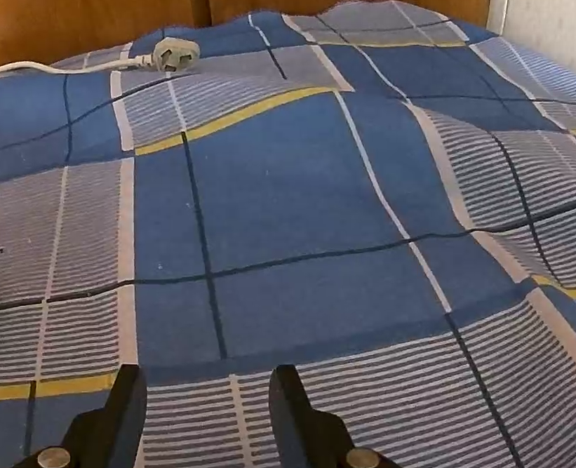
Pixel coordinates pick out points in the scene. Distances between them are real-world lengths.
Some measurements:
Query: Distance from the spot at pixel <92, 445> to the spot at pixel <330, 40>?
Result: 15.4 inches
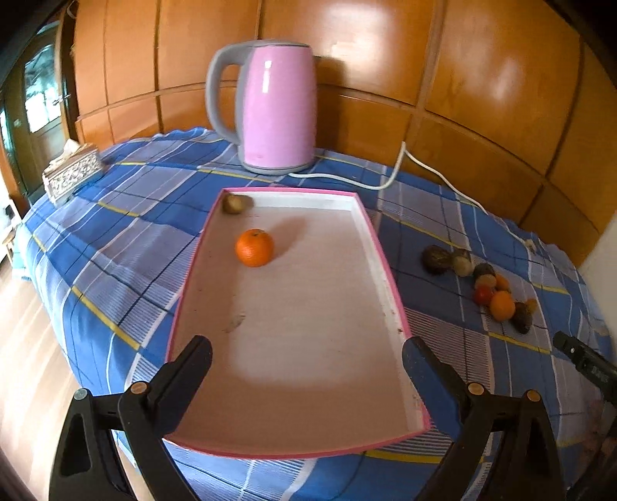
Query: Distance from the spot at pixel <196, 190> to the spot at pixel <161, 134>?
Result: 19.8 inches
